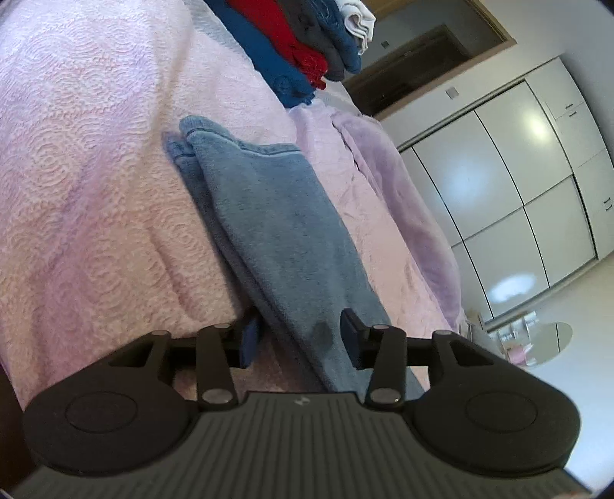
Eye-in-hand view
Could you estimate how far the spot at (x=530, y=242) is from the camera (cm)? Around 189.5 cm.
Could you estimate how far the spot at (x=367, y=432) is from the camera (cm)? Around 5.0 cm.
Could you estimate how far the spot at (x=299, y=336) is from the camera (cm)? Around 13.7 cm.
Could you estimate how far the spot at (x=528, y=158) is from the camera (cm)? Around 174.4 cm.
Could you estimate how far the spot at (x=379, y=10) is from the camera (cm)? Around 154.6 cm.
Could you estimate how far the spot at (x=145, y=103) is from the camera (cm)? Around 13.1 cm.
